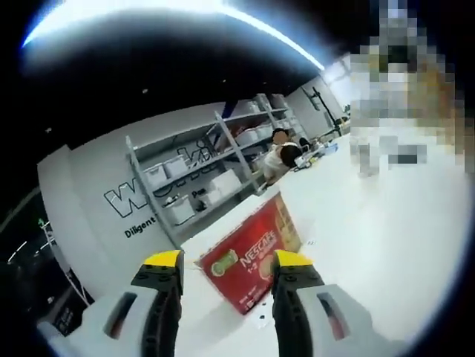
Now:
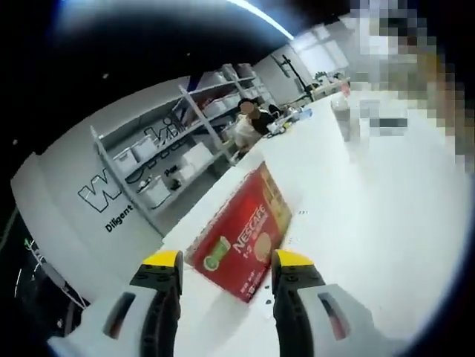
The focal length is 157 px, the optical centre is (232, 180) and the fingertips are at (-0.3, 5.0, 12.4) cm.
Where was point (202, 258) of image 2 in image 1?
[210, 263]
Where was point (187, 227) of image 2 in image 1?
[200, 241]
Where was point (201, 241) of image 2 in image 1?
[212, 249]
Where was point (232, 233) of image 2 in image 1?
[241, 248]
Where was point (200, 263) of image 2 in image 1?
[208, 267]
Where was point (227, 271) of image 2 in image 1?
[231, 281]
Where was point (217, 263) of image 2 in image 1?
[223, 271]
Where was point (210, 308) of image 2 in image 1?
[209, 313]
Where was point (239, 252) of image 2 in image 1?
[244, 266]
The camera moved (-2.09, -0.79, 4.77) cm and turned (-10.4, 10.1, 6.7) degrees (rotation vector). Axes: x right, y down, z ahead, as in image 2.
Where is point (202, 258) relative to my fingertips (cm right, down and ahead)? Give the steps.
Match in image 1: (210, 263)
Lens distortion: too large to triangulate
Depth by eye ~ 19.0 cm
Right of the camera ~ -4.1 cm
Down from the camera ~ 10.4 cm
From the fingertips = (right, down, depth) - fingertips = (-4.1, 10.4, 19.0) - (-0.3, 5.0, 12.4) = (-3.8, 5.4, 6.6) cm
Would closing now pinch that exact spot? no
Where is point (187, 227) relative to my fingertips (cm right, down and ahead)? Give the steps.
Match in image 1: (200, 241)
Lens distortion: too large to triangulate
Depth by eye ~ 24.2 cm
Right of the camera ~ -7.4 cm
Down from the camera ~ 7.7 cm
From the fingertips = (right, down, depth) - fingertips = (-7.4, 7.7, 24.2) - (-0.3, 5.0, 12.4) = (-7.1, 2.7, 11.8) cm
Would closing now pinch that exact spot? no
